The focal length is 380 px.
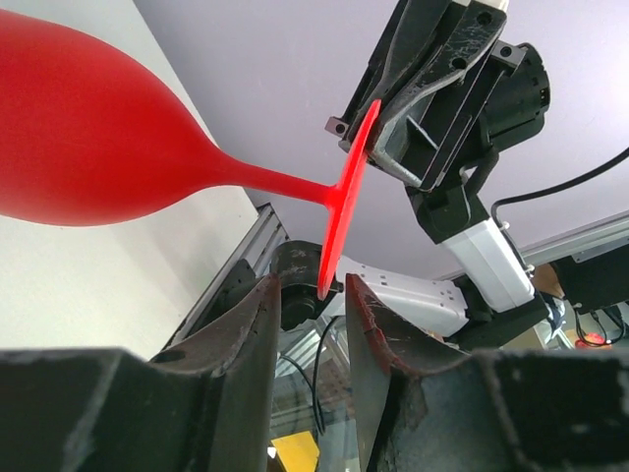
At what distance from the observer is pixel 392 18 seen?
0.23 metres

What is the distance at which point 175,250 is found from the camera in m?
0.46

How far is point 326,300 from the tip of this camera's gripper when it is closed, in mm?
288

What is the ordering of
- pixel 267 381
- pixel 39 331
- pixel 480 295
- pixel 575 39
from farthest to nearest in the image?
1. pixel 575 39
2. pixel 480 295
3. pixel 39 331
4. pixel 267 381

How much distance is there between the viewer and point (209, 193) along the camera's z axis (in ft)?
1.91

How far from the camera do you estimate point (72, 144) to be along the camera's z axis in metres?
0.13

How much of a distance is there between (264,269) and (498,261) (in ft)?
1.22

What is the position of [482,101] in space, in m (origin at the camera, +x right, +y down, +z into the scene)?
(0.099, -0.081, 0.229)

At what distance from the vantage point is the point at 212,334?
0.09m

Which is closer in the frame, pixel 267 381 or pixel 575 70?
pixel 267 381

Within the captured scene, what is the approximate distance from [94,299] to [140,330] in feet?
0.18

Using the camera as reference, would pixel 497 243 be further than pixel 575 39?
No

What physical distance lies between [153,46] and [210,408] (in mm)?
681

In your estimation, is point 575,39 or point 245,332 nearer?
point 245,332

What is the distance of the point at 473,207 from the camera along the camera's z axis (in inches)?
14.04

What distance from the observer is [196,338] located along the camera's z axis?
0.09 meters

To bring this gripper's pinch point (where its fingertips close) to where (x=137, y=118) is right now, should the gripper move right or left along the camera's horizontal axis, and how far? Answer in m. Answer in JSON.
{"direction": "left", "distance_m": 0.062}

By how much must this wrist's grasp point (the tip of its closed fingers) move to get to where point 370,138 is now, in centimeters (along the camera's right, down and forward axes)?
(2.3, -5.8, 0.6)

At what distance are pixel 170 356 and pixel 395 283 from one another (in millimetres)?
428

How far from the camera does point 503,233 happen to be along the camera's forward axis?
43.8cm

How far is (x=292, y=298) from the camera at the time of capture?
420mm

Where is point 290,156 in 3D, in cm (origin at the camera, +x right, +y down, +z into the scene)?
(-5.1, -14.9, 71.6)

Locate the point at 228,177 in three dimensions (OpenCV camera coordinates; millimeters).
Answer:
(-35, -23, 149)

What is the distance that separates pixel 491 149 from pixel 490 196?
1.387 ft

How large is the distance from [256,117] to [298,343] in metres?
0.42

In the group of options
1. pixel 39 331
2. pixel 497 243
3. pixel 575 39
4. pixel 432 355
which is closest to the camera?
pixel 432 355

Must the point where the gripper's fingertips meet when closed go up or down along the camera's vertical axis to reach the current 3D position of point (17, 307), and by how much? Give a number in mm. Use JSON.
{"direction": "down", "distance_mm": 32}
